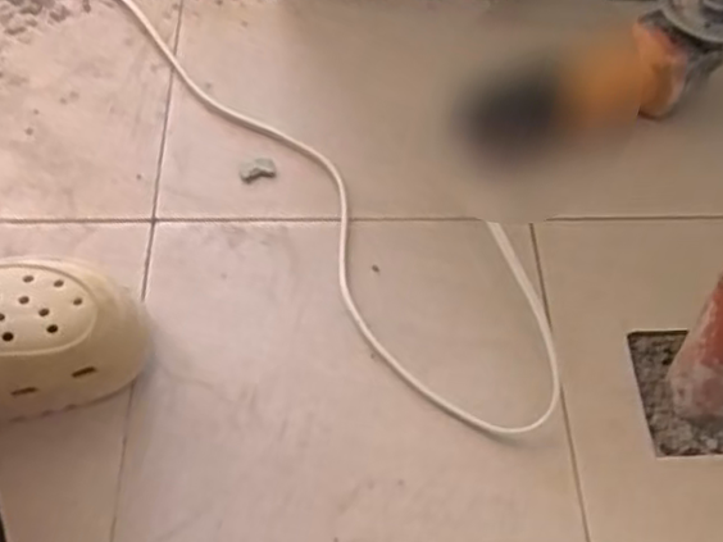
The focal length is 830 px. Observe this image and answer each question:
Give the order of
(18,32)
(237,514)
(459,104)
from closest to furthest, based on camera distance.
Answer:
(237,514), (459,104), (18,32)

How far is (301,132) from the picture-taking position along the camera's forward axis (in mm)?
720

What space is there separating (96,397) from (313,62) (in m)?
0.373

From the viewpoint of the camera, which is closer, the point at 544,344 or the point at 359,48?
the point at 544,344

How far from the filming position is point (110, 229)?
0.671 m

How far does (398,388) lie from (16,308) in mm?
253

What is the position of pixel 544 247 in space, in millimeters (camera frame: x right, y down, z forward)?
(148, -17, 668)

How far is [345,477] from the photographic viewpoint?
53.8cm

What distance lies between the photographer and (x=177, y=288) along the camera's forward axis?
635 mm

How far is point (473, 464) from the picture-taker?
541mm

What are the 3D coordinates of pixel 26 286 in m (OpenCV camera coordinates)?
(-0.217, 0.012, 0.566)

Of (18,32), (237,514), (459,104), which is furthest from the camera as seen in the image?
(18,32)

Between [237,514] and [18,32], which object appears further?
[18,32]

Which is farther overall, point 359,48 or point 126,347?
point 359,48

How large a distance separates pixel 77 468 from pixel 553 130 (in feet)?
1.473

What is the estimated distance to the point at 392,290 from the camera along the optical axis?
2.076ft

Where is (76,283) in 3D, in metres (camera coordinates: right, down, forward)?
(-0.185, 0.011, 0.565)

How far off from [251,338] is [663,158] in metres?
0.372

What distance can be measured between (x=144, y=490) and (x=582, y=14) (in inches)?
25.07

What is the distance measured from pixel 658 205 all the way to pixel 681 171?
38mm

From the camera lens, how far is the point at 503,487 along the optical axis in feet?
1.747

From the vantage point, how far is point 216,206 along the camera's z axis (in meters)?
0.672

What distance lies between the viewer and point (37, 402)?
1.806 ft
